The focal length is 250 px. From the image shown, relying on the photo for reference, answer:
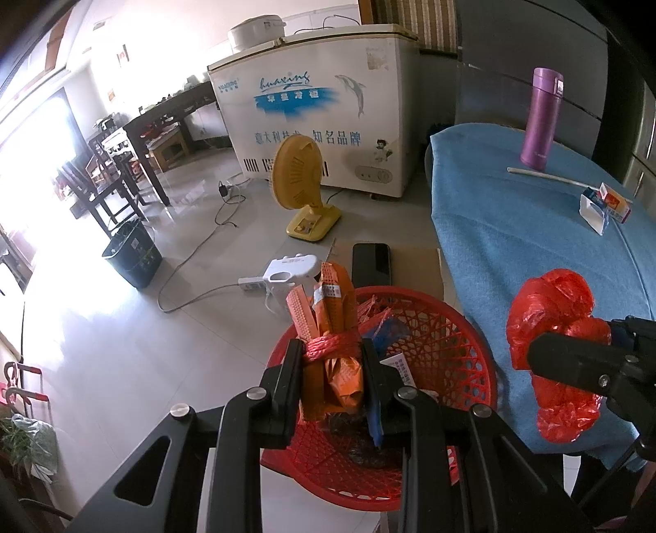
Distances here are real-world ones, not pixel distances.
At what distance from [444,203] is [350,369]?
10.66 inches

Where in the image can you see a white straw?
(545, 176)

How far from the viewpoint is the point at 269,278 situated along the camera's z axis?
0.810m

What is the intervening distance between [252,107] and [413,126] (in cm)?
85.5

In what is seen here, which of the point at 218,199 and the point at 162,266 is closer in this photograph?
the point at 162,266

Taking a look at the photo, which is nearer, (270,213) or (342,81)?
(342,81)

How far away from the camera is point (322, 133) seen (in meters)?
1.060

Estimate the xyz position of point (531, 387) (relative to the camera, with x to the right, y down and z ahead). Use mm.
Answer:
(196, 102, 166)

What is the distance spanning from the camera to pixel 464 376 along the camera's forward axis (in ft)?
0.801

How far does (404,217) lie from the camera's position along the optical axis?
117.3 cm

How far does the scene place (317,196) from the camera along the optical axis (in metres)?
1.121

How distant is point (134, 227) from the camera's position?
1.000m

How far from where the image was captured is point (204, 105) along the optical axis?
1611mm

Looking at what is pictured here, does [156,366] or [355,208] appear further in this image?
[355,208]

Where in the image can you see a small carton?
(610, 201)

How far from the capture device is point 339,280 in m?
0.120

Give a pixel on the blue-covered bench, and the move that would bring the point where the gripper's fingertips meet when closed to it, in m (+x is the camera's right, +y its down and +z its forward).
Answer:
(513,213), offset (0.252, -0.127, 0.135)

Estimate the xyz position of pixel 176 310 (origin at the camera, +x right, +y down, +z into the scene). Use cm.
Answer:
(-71.8, 14.0, 102.9)

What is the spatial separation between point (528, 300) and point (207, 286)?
1.200 m

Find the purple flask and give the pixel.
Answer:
(540, 119)

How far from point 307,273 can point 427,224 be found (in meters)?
0.712

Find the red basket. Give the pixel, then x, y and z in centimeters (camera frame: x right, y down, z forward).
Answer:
[447,329], at (14.1, 5.6, 27.0)
